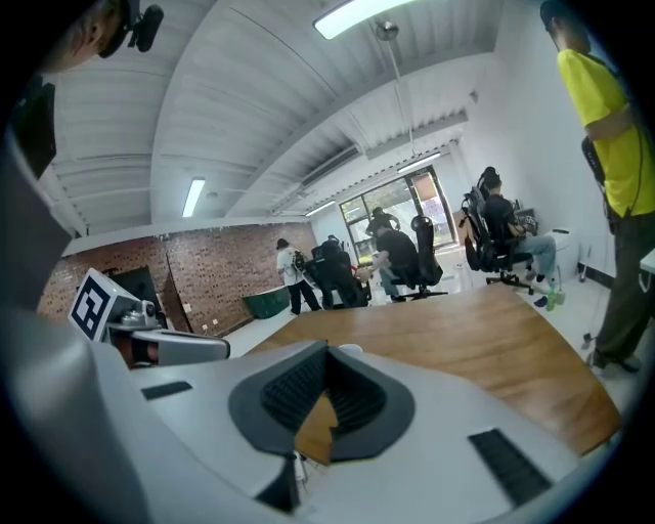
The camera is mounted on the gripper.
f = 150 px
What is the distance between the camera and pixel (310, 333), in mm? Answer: The depth is 632 millimeters.
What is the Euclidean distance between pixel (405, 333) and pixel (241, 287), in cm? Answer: Looks like 394.5 centimeters.
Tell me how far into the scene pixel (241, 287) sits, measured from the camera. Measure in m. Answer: It's about 3.535 meters away.
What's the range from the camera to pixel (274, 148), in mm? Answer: Roughly 2244 millimeters from the viewpoint.
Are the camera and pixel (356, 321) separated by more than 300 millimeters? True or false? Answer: true
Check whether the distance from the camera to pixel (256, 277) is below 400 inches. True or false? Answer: true
